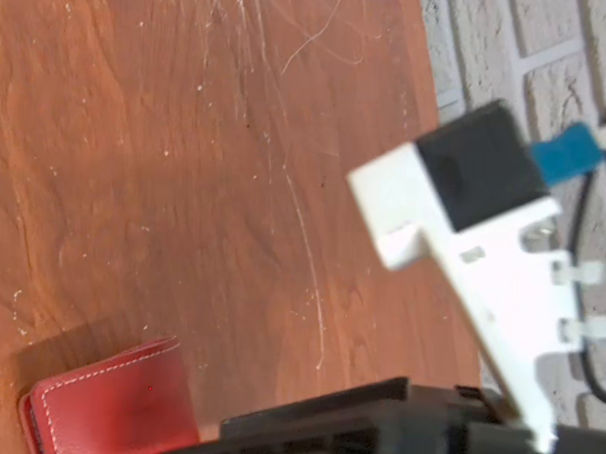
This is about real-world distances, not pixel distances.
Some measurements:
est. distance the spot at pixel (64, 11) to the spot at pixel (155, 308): 12.7 centimeters
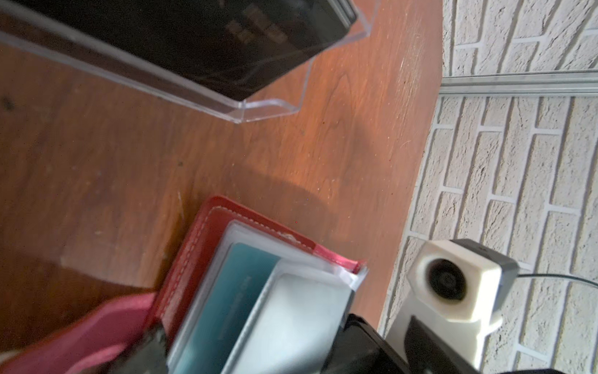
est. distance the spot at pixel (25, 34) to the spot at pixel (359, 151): 22.9 centimeters
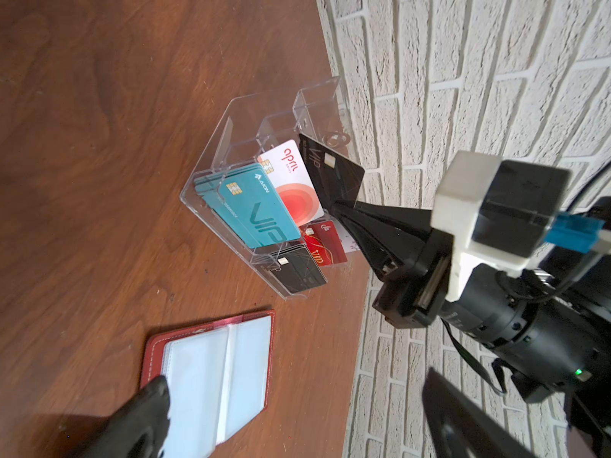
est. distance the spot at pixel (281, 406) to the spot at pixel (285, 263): 20.1 centimeters
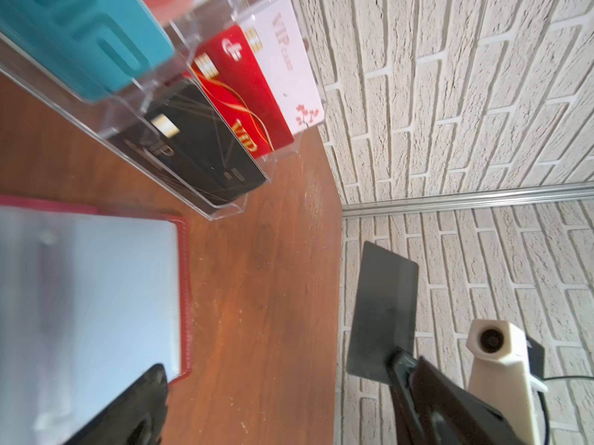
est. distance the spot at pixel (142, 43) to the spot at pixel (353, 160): 63.1 centimeters
